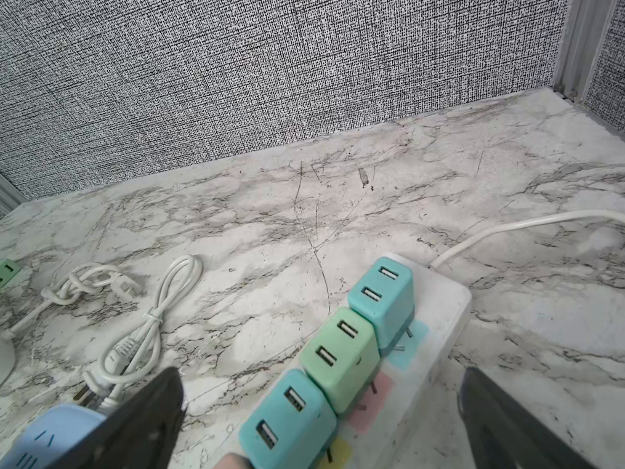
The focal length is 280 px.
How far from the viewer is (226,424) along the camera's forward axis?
0.223m

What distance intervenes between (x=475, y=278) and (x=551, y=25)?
437mm

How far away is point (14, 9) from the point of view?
488 mm

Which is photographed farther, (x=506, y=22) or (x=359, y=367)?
(x=506, y=22)

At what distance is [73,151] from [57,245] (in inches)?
9.36

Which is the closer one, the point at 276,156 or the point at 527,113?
the point at 527,113

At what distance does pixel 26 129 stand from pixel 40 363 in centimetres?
55.1

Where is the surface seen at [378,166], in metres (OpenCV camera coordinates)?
(0.098, -0.093, 0.406)

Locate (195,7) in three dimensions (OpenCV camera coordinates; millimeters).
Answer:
(-188, -343, 456)

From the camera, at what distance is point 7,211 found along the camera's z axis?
712mm

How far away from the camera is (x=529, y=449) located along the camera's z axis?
0.065 m

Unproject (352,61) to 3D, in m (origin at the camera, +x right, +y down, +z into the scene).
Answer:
(0.070, -0.276, 0.472)

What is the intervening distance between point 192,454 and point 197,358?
0.242ft

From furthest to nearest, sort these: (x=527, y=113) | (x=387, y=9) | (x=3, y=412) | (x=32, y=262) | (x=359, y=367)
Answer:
(x=32, y=262) > (x=387, y=9) > (x=527, y=113) > (x=3, y=412) > (x=359, y=367)

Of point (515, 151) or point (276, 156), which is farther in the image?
point (276, 156)

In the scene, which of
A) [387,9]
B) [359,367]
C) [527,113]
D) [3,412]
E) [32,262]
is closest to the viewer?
[359,367]

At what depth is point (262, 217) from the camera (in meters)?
0.402

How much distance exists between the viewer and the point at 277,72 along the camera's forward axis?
1.630ft

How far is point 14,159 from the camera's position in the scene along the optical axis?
680 mm

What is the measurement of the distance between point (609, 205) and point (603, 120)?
0.263m

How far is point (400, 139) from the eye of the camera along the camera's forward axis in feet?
1.431

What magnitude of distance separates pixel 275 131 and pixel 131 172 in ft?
1.163

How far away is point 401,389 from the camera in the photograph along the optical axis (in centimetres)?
17.5
